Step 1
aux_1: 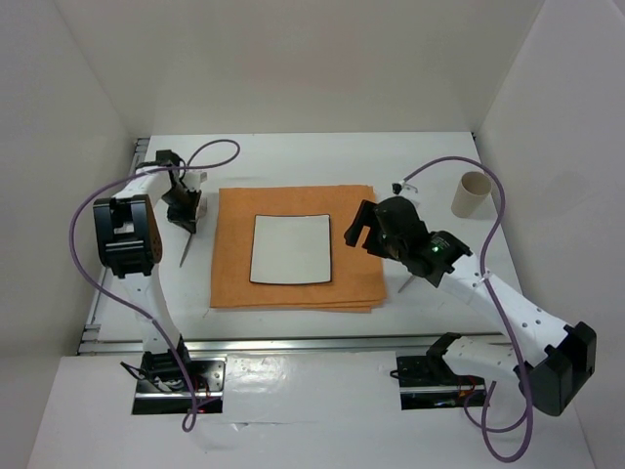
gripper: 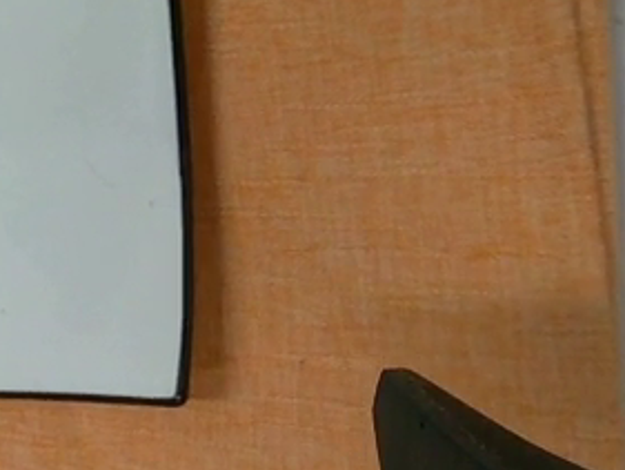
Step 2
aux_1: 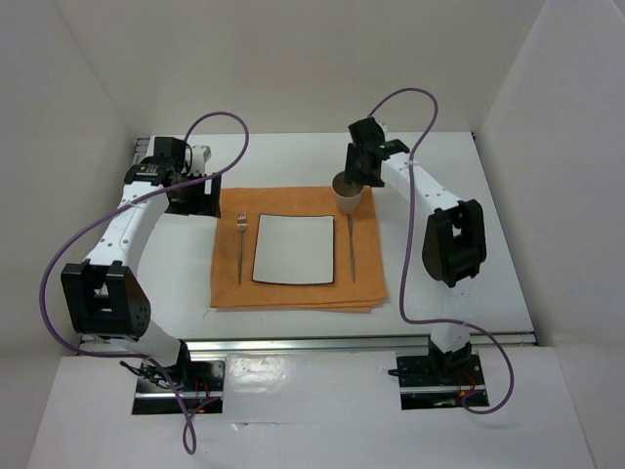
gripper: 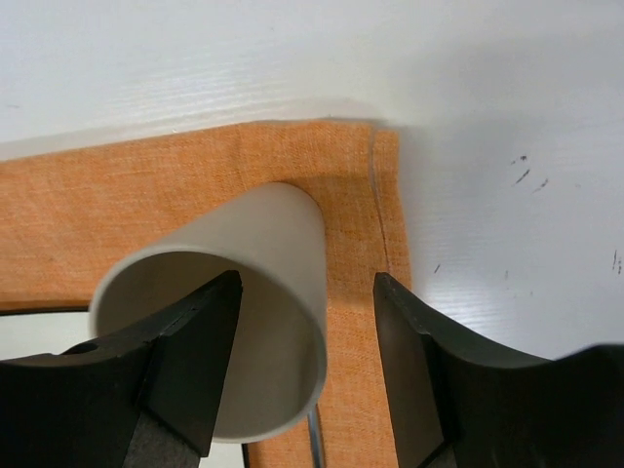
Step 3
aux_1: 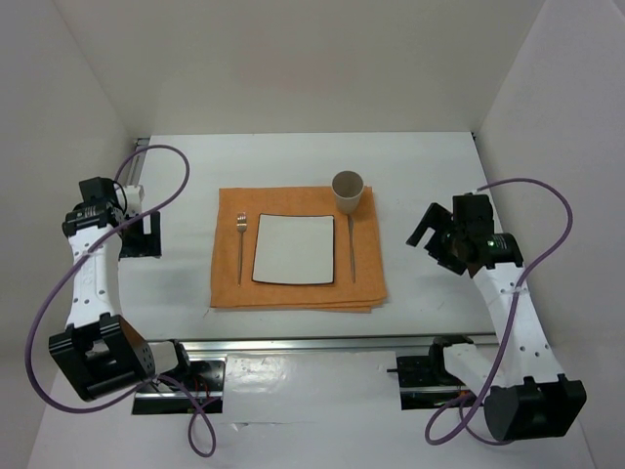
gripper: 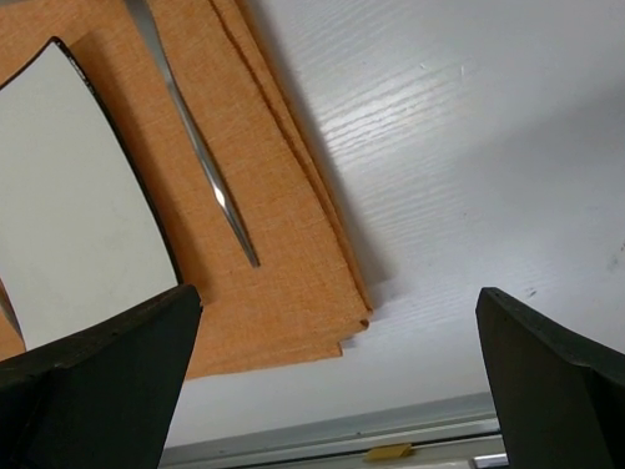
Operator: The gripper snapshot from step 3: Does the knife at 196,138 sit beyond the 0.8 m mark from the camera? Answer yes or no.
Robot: No
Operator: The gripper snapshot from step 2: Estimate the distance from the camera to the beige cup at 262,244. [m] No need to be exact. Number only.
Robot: 0.14
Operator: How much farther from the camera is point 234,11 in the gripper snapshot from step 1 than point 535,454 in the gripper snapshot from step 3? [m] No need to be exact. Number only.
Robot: 0.22
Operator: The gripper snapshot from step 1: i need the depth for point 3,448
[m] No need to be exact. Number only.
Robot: 0.35
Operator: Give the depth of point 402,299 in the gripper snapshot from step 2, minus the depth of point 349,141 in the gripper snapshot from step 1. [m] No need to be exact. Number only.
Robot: -0.20
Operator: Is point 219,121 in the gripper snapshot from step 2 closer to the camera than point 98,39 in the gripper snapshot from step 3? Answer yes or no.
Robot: Yes
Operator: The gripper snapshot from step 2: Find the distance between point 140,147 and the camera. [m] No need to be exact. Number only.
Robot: 0.24
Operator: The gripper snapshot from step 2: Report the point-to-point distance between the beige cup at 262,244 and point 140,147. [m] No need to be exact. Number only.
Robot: 0.15
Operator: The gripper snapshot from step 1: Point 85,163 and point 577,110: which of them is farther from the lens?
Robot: point 85,163
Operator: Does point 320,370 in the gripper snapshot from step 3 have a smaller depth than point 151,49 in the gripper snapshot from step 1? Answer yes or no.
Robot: No
